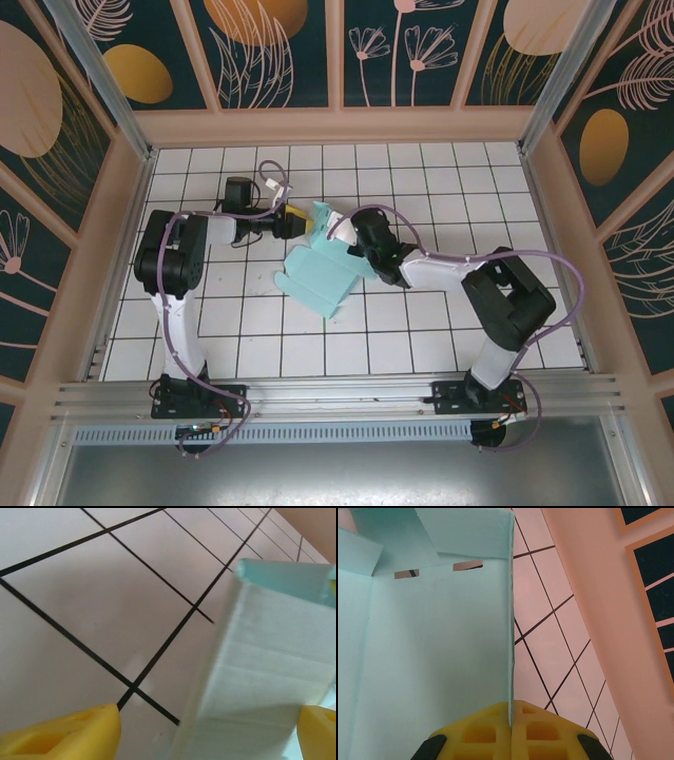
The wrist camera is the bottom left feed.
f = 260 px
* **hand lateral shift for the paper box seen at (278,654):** 21 mm to the right
